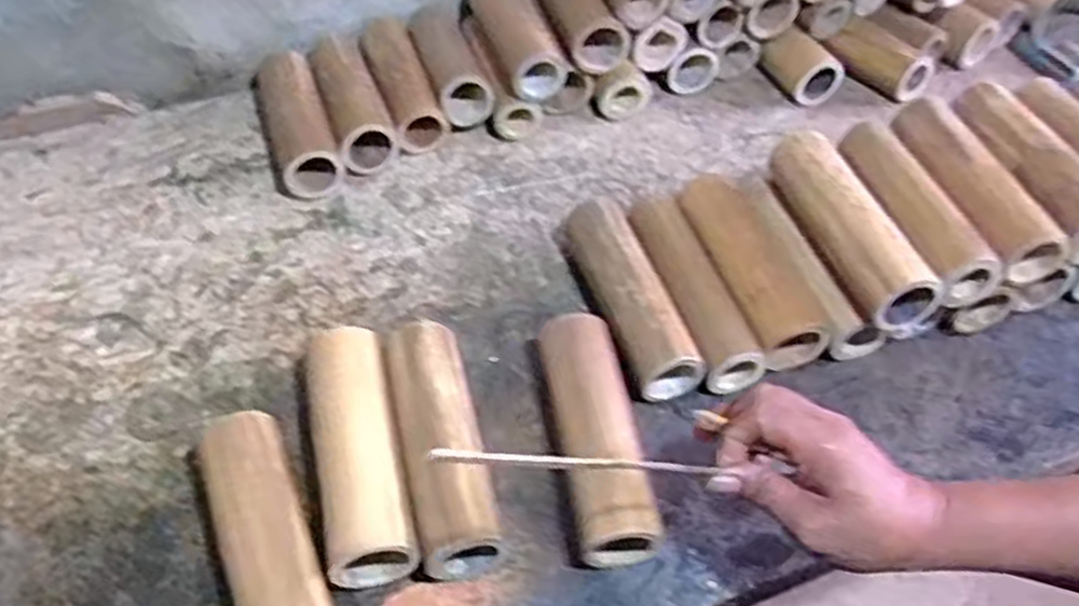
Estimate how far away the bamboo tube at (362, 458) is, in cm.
60.1
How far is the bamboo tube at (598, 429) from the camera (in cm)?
61.6
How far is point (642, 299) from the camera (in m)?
0.672
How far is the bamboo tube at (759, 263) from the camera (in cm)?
71.5
